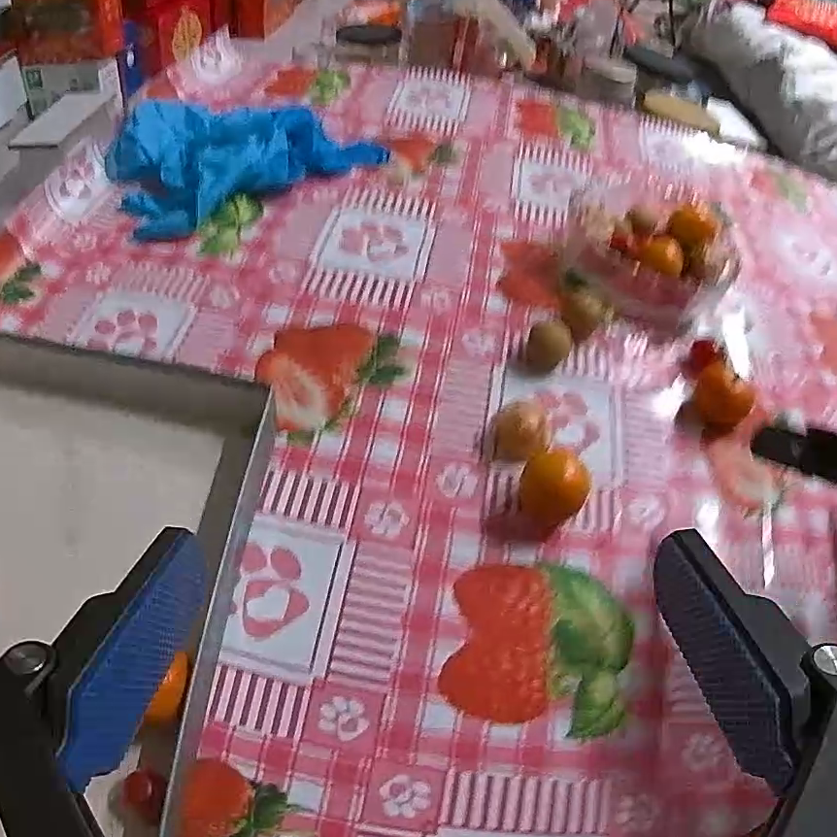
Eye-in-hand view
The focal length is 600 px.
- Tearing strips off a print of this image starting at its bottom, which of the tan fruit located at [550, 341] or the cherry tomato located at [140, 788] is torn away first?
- The cherry tomato.
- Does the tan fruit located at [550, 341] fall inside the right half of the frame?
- Yes.
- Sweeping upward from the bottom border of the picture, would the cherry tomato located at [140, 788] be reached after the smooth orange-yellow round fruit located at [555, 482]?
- No.
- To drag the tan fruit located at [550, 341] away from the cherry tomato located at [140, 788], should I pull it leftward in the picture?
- No.
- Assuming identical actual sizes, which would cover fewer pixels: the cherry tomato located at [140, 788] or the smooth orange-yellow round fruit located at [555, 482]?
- The smooth orange-yellow round fruit.
